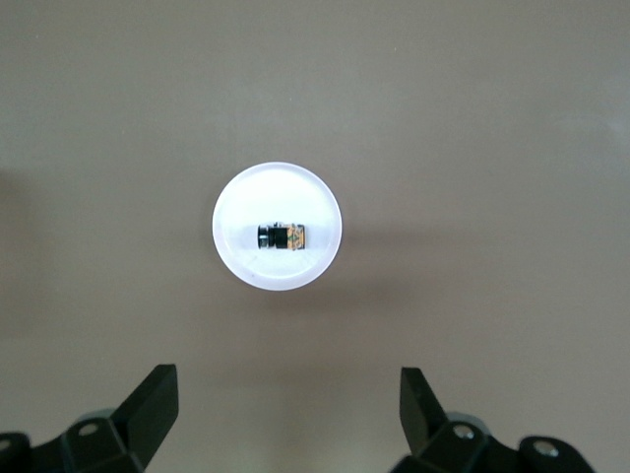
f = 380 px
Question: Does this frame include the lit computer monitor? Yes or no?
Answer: no

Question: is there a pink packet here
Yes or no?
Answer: no

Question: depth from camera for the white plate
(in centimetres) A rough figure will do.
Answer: 56

